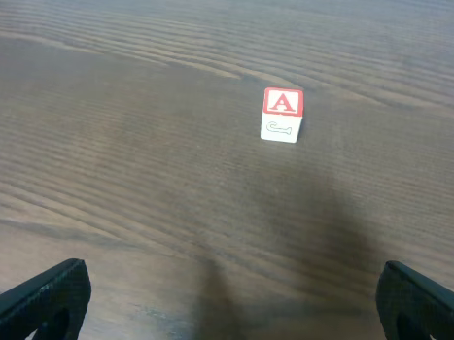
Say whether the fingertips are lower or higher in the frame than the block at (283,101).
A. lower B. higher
A. lower
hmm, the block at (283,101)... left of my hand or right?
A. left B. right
B. right
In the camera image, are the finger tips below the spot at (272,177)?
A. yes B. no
A. yes
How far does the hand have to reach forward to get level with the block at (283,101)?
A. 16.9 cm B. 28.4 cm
A. 16.9 cm
